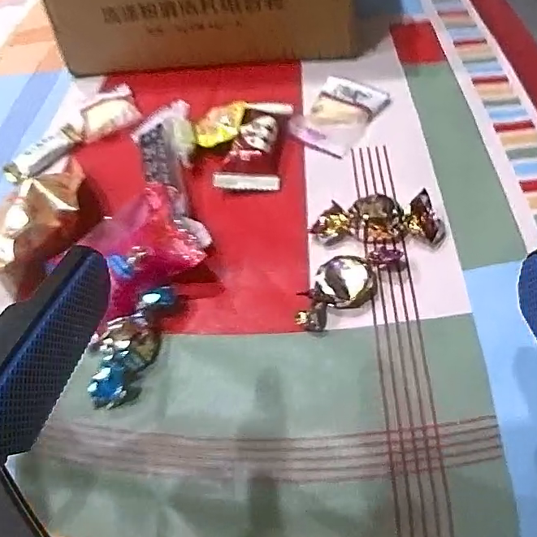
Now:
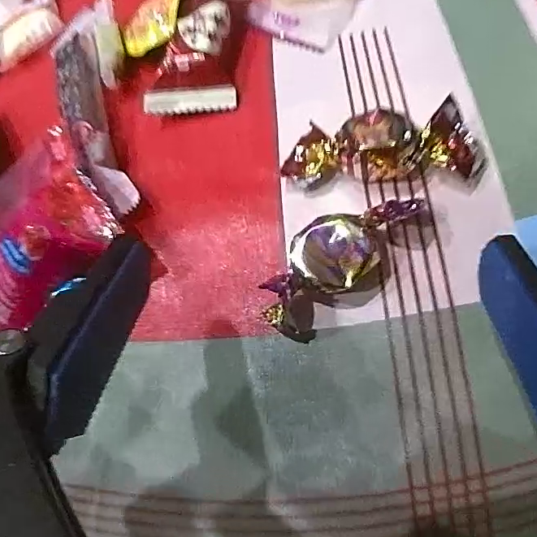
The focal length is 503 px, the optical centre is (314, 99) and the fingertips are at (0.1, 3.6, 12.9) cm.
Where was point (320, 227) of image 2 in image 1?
[336, 263]
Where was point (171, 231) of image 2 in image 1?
[231, 263]
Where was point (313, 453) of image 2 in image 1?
[322, 407]
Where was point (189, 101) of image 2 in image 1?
[246, 182]
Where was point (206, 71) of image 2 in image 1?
[260, 163]
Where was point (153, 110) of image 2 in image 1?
[220, 185]
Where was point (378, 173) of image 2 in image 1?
[374, 235]
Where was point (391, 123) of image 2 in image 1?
[385, 203]
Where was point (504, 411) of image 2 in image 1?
[454, 387]
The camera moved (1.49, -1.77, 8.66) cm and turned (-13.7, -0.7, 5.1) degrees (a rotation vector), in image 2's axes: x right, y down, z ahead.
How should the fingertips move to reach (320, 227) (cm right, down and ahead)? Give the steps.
Same point in image 1: (336, 263)
Lens distortion: small
Corrected for the turn = (336, 263) rotated by (13.7, 0.7, -5.1) degrees = (350, 135)
Disparity in y = 135 − 227 = -92 px
Pixels from centre = 135 − 99 = 36 px
Depth = (focal length × move down − pixels from centre × move ahead) ÷ disparity = (503 × (-1.77) − 36 × 8.66) ÷ (-92) = (-890.31 − 311.76) ÷ (-92) = -1202.07 ÷ (-92) = 13.1 cm
Right of the camera = (x − centre x) × depth ÷ focal length = (320 − 314) × 13.1 ÷ 503 = 0.2 cm
Down from the camera = (y − centre y) × depth ÷ focal length = (227 − 99) × 13.1 ÷ 503 = 3.3 cm
From the fingertips = (right, down, depth) − fingertips = (0.2, 3.3, 13.1) − (0.1, 3.6, 12.9) = (0.1, -0.3, 0.2) cm
Is that point where the fingertips would close? yes
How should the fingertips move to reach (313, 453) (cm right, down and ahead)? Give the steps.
Same point in image 1: (322, 407)
Lens distortion: noticeable, but triangulation still works here
Corrected for the turn = (322, 407) rotated by (13.7, 0.7, -5.1) degrees = (347, 259)
Disparity in y = 259 − 453 = -194 px
Pixels from centre = 259 − 99 = 160 px
Depth = (focal length × move down − pixels from centre × move ahead) ÷ disparity = (503 × (-1.77) − 160 × 8.66) ÷ (-194) = (-890.31 − 1385.6) ÷ (-194) = -2275.91 ÷ (-194) = 11.7 cm
Right of the camera ≈ 0.0 cm
Down from the camera ≈ 10.0 cm
From the fingertips = (right, down, depth) − fingertips = (0.0, 10.0, 11.7) − (0.1, 3.6, 12.9) = (-0.1, 6.4, -1.2) cm
Is that point where the fingertips would close? no
